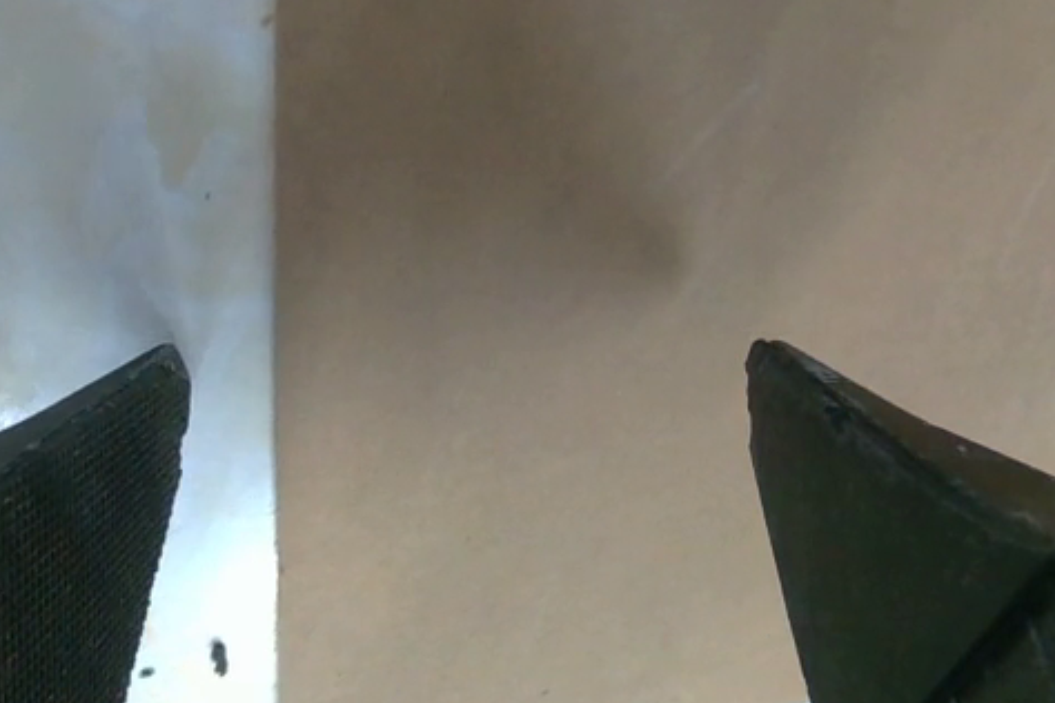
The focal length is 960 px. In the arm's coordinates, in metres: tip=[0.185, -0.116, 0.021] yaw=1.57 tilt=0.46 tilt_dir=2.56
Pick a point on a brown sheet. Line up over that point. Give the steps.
Brown sheet: at (833, 25)
Spot straight below the gripper: (447, 329)
Error right in the picture ~ 0.060 m
Error up in the picture ~ 0.048 m
Picture right, in the arm's axes = (cos(yaw), sin(yaw)) = (cos(1.57), sin(1.57)) = (0.001, 1.000)
Picture up, in the arm's axes = (-sin(yaw), cos(yaw)) = (-1.000, 0.001)
Move = error right * picture right + error up * picture up = 0.060 * (0.001, 1.000) + 0.048 * (-1.000, 0.001) = (-0.048, 0.060) m
New position = tip + move = (0.185, -0.116) + (-0.048, 0.060) = (0.137, -0.056) m
Length of the move = sqrt((-0.048)**2 + 0.060**2) = 0.077 m
Lined up already (within 0.02 m)? 0.077 >= 0.02, so no
